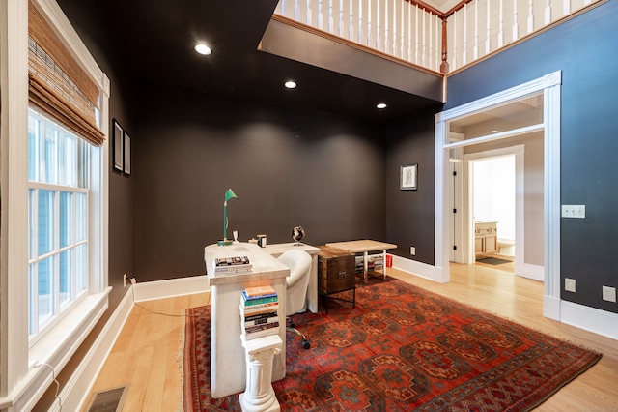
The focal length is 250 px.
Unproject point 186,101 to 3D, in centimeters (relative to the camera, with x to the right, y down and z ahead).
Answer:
(-152, -130, 312)

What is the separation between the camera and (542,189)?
152 inches

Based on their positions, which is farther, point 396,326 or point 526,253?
point 526,253

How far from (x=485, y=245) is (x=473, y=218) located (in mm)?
937

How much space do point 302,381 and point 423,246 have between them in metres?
2.97

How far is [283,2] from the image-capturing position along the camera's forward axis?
2.54 m

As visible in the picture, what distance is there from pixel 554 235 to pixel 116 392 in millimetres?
3863

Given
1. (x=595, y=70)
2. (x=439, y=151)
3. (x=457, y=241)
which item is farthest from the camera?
(x=457, y=241)

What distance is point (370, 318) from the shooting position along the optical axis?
8.25 feet

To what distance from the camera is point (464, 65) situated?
3.31 metres

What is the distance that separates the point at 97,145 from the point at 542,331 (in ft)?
13.0

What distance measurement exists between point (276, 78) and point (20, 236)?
2.61 metres

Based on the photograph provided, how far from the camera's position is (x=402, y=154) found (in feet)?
14.2

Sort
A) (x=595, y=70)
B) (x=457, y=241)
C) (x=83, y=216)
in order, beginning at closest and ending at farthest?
(x=83, y=216) → (x=595, y=70) → (x=457, y=241)

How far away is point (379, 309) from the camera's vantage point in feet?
8.88

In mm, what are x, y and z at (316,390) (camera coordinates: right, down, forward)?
(45, 1133, 1549)

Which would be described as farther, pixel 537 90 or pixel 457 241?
pixel 457 241

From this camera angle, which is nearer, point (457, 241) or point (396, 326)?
point (396, 326)

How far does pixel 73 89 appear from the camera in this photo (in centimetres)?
141

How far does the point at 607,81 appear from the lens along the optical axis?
2230mm

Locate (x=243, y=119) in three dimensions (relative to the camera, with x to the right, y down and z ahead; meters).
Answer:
(-0.89, -1.18, 3.45)

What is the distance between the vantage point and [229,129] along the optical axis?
11.0 feet

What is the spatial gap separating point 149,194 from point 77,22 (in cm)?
182
